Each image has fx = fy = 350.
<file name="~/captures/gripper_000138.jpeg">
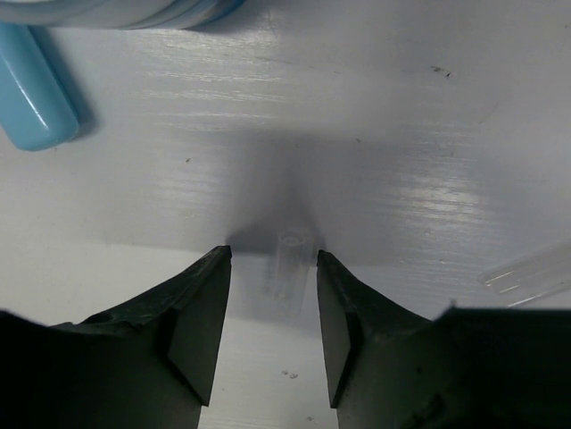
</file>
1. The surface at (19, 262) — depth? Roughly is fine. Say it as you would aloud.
Seventeen centimetres
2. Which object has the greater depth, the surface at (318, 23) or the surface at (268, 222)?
The surface at (268, 222)
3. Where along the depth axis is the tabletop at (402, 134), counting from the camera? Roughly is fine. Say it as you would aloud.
Thirteen centimetres
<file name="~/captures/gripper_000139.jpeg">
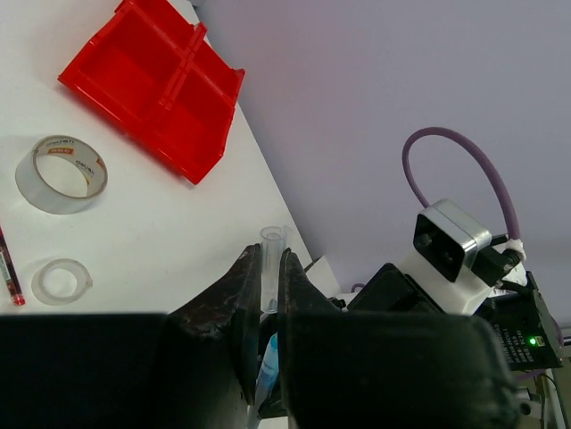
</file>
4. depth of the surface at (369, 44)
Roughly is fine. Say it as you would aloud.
Seventy-two centimetres
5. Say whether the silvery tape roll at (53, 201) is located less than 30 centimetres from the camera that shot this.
Nope
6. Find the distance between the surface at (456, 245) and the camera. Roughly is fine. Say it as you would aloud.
Twenty-one centimetres
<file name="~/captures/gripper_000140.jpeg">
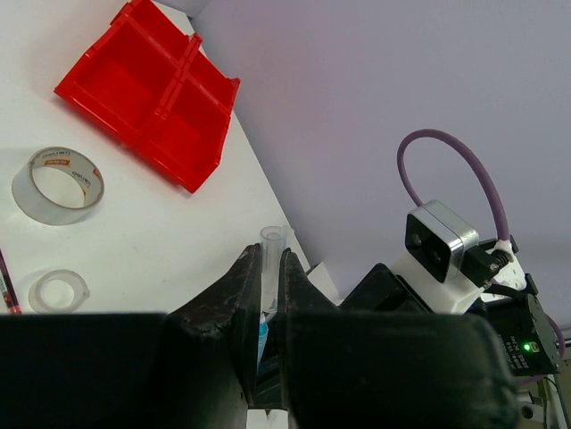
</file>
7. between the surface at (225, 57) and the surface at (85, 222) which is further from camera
The surface at (225, 57)
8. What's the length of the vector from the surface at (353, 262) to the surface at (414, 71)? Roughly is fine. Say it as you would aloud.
Forty-four centimetres
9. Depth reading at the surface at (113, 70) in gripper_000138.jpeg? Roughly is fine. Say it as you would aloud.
Twelve centimetres
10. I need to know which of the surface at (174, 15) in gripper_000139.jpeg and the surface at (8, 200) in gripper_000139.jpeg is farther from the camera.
The surface at (174, 15) in gripper_000139.jpeg
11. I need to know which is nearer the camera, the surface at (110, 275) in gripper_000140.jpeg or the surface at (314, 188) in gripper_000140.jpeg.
The surface at (110, 275) in gripper_000140.jpeg
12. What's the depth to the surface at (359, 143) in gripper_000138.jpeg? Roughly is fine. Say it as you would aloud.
Thirteen centimetres
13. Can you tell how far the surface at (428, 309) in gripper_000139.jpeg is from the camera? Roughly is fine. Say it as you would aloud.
Twenty-two centimetres
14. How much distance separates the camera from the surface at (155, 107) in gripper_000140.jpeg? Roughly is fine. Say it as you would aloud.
Fifty-three centimetres
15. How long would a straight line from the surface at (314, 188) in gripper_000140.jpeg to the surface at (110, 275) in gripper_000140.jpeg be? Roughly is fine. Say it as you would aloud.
Fifty-two centimetres
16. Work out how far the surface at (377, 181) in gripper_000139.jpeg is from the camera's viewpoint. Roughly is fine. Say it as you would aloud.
Seventy-eight centimetres
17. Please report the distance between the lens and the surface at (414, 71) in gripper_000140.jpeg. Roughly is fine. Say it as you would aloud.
Sixty-nine centimetres
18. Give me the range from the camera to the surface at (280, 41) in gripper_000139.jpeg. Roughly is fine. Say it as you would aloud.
Eighty centimetres
